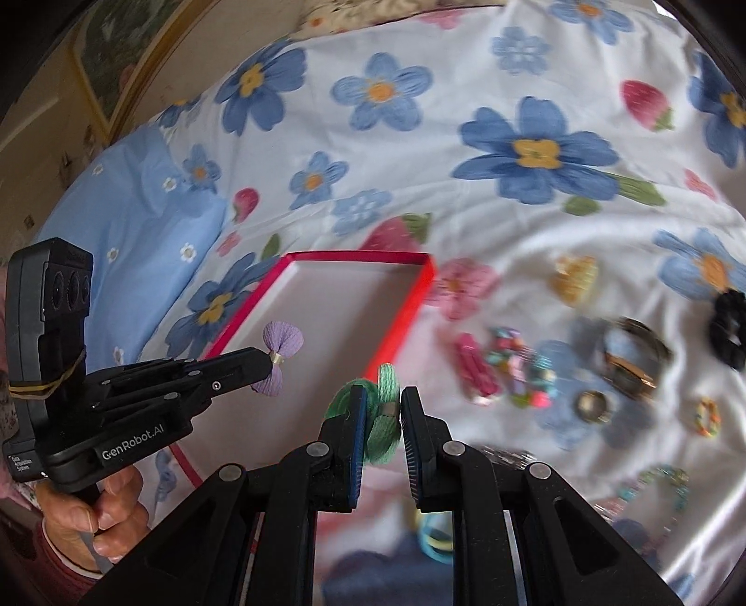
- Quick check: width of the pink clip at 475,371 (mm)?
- 22 mm
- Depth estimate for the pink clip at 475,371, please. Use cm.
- 20.0 cm
